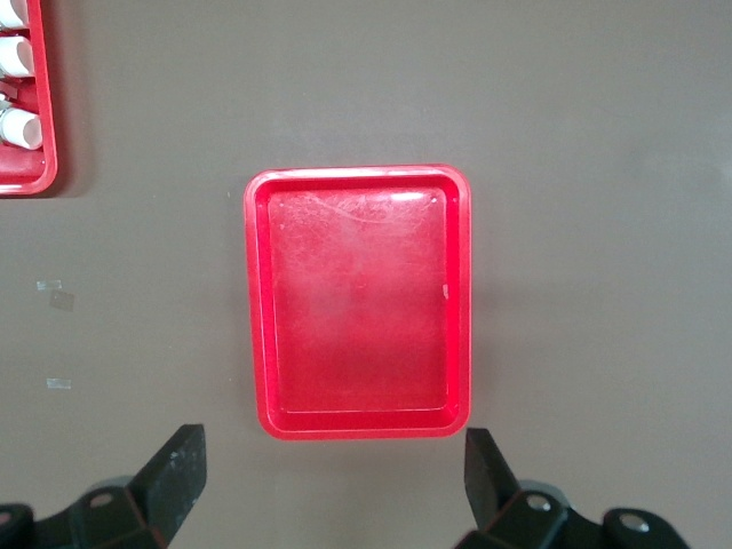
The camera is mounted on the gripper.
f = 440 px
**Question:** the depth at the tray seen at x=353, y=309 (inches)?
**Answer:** In camera coordinates, the tray seen at x=353, y=309 has a depth of 22.1in.

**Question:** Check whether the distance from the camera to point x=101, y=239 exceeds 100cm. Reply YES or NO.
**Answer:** NO

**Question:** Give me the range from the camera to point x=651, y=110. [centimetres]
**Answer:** Relative to the camera, point x=651, y=110 sits at a depth of 52.4cm.

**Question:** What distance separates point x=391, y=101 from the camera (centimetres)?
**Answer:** Along the camera's viewing axis, point x=391, y=101 is 52.7cm out.

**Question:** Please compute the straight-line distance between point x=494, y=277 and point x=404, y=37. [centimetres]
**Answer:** The direct distance between point x=494, y=277 and point x=404, y=37 works out to 30.8cm.

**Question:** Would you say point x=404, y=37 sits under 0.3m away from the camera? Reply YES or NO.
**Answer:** NO

